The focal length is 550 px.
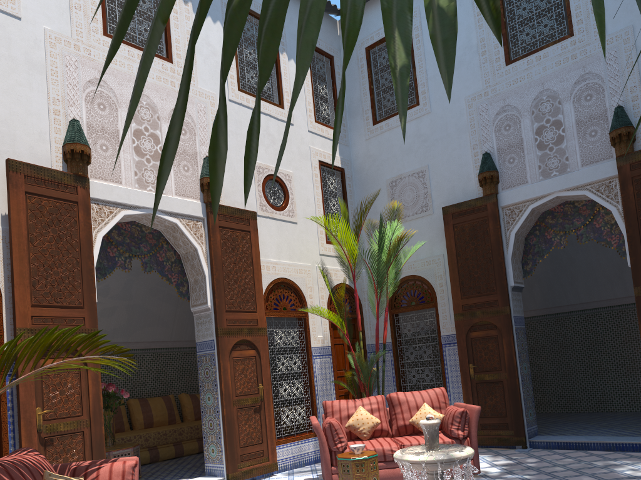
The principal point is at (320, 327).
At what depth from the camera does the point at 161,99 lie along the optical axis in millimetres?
4729

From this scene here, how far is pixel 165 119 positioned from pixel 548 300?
17.5 feet

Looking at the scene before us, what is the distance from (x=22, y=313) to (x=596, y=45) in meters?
5.18

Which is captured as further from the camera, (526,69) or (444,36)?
(526,69)

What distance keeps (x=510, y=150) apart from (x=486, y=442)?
2.90 m

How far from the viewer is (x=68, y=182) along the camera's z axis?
3.94m

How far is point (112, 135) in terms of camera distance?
14.2ft

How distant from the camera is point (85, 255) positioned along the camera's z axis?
398 cm

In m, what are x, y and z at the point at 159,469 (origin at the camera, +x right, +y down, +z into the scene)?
(-1.65, 1.46, 5.61)

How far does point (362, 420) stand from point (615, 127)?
10.8ft

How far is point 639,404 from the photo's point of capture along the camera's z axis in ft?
21.9

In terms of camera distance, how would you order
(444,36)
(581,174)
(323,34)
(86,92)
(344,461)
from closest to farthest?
(444,36), (344,461), (86,92), (581,174), (323,34)

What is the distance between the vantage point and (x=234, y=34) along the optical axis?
1.02m

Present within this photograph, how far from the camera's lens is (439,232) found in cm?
592

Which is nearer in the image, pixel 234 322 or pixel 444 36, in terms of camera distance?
pixel 444 36

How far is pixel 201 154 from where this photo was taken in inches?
196

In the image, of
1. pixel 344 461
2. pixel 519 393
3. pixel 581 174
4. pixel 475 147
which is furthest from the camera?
pixel 475 147

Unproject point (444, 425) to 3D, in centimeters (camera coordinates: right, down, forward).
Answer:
(102, 81, 450)

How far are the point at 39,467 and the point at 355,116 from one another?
5.40 m

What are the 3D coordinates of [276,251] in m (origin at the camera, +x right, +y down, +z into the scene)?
(-0.45, -0.76, 5.56)

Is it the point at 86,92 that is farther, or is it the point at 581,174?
the point at 581,174

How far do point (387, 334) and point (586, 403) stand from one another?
9.50 ft

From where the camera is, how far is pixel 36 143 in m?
3.89
